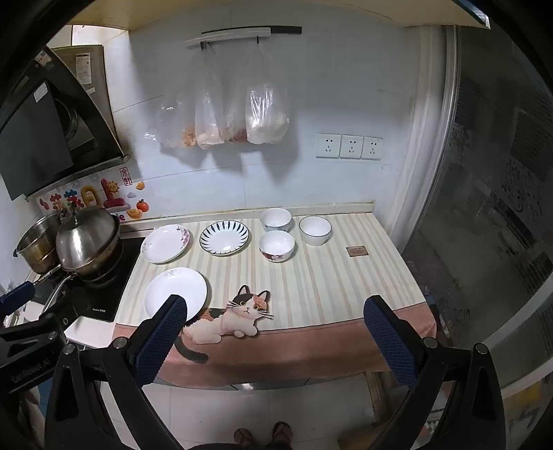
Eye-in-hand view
### depth from camera for the point at (145, 96)
A rough figure will do.
476 mm

### Range to the point at (145, 111)? A rough figure will do.
513 mm

### Could you estimate how far the point at (132, 124) is from the camera? A rough figure will do.
529 mm

### How far away does the point at (206, 266) sit from the point where this was shot? A rough figure will do.
667 mm

### which is deeper the point at (158, 266) or the point at (93, 265)
the point at (158, 266)

### Work out how far the point at (220, 141) is from the camera's viewpoint. A rough figure will do.
525 mm

